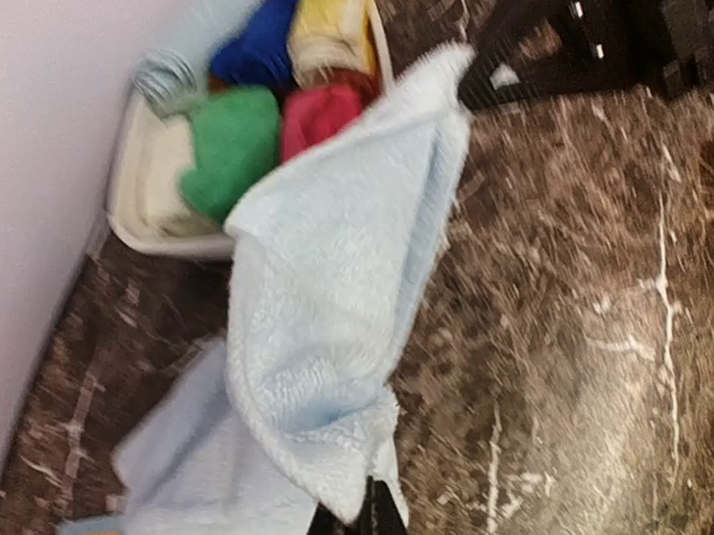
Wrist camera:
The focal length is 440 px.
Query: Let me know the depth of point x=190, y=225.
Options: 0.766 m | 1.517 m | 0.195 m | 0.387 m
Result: 0.387 m
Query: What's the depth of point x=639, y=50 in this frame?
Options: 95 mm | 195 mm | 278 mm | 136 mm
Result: 136 mm
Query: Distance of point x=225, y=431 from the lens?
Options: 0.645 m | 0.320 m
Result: 0.320 m
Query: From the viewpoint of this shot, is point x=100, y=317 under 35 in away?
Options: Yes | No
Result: Yes
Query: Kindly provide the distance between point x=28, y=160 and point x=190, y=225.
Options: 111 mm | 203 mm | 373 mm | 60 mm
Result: 203 mm
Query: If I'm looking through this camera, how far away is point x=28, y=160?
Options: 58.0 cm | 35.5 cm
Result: 35.5 cm
